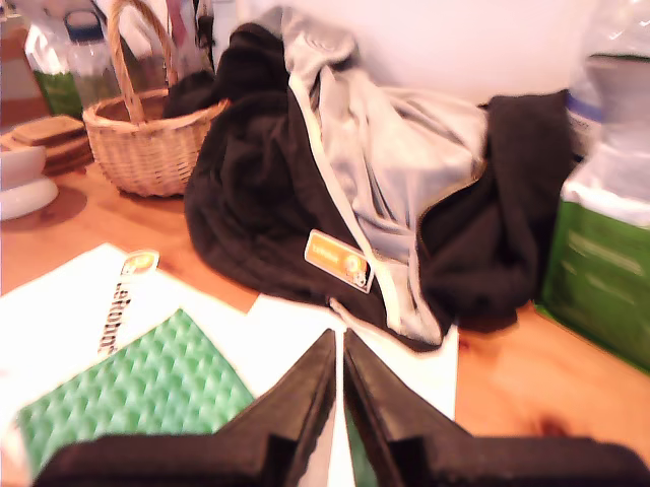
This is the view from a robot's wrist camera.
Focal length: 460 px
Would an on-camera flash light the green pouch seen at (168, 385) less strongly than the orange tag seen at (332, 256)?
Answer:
No
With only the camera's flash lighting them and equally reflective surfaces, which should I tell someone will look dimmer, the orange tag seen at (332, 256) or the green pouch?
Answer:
The orange tag
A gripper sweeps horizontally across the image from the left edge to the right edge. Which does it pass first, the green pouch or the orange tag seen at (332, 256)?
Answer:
The green pouch
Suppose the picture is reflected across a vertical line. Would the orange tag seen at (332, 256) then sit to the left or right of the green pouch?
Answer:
Left
